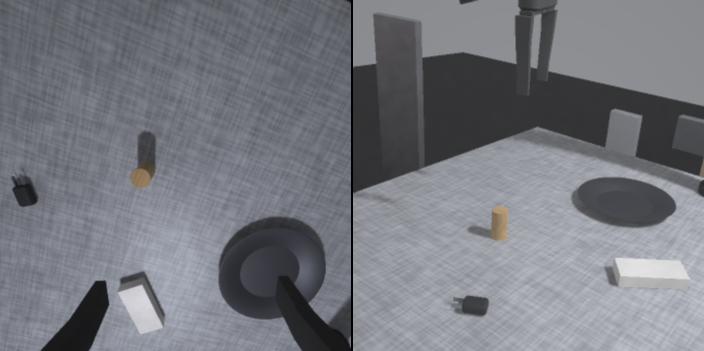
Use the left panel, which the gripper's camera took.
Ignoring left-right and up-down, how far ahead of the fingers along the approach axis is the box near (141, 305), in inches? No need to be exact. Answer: Moving straight along its axis, the tool tip reaches the level of the box near (141, 305) after 9 inches.
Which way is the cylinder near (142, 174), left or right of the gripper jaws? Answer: To reach the cylinder near (142, 174), the hand has to go left.
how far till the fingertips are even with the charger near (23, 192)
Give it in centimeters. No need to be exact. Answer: The along-axis distance from the fingertips to the charger near (23, 192) works out to 23 centimeters.
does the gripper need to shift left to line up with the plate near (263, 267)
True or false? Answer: False.
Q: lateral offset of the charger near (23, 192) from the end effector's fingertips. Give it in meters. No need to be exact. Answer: I need to move sideways to line up with the charger near (23, 192), and the move is 0.25 meters to the left.
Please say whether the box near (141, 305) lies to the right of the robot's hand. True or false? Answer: False.
